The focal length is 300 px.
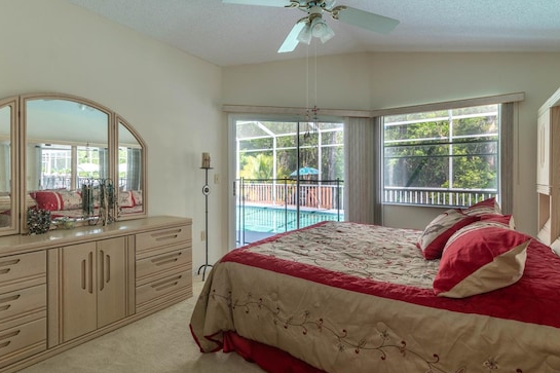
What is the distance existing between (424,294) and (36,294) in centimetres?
222

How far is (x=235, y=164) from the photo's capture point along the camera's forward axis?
402cm

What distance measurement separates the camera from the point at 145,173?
2.97m

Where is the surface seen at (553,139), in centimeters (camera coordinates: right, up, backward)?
(234, 41, -265)

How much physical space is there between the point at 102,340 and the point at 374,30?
2962mm

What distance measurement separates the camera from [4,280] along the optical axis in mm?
1663

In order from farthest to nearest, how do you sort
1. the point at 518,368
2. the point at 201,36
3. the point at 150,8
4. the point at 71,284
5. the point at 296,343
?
the point at 201,36
the point at 150,8
the point at 71,284
the point at 296,343
the point at 518,368

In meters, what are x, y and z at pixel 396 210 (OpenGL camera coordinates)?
(1.54, -0.31, -4.01)

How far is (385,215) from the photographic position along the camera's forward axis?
407cm

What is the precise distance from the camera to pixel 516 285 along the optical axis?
50.0 inches

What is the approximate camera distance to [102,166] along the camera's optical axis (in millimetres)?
2626

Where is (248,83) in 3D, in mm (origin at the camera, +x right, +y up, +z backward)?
(-434, 1381, -3947)

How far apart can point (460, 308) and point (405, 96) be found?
3244 millimetres

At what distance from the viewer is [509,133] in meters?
3.33

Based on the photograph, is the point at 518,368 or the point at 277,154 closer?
the point at 518,368

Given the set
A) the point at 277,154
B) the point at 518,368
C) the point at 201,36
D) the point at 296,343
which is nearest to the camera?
the point at 518,368

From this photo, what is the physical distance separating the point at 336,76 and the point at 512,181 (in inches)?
93.6

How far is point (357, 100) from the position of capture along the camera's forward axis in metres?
4.06

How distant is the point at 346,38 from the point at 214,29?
1557 millimetres

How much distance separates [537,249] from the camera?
6.01ft

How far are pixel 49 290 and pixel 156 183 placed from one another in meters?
1.49

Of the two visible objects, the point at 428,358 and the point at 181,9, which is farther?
the point at 181,9
